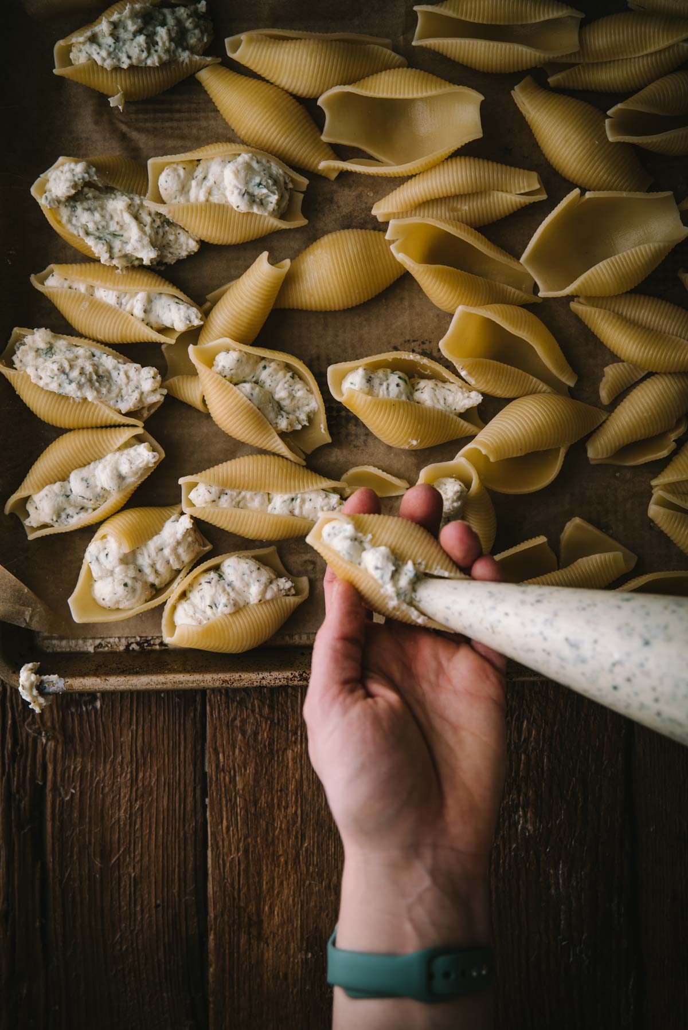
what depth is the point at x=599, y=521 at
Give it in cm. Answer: 36.7 cm
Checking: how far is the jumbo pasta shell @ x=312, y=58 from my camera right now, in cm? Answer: 34.9 cm
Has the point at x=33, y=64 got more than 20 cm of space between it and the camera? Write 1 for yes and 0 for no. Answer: 1
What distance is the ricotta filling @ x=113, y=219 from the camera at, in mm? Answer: 361 mm
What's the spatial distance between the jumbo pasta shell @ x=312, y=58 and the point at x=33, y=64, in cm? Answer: 11.2 cm
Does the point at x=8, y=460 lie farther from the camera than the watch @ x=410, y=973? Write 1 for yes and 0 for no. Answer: 1
